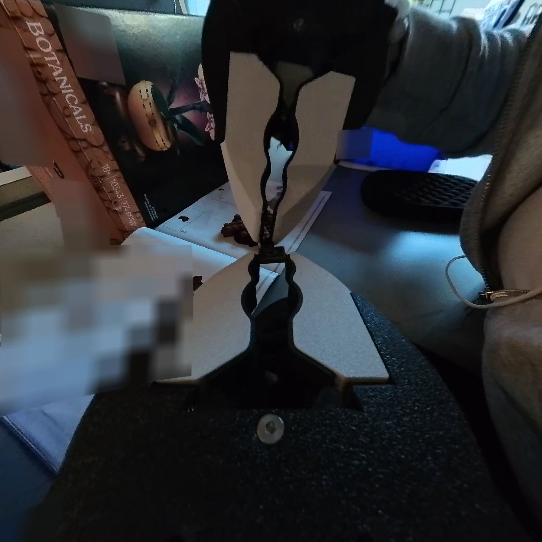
The distance between the camera and the spot at (365, 79) comes out to 11 centimetres.
The distance between the lens and the spot at (227, 527) is 4 centimetres.
Relative to the camera, the spot at (538, 62) sits at a depth of 12 centimetres.
Relative to the camera, the spot at (118, 215) sits at a depth of 25 centimetres.
The range offset of the spot at (115, 194) beyond the spot at (474, 192) is 8 centimetres.
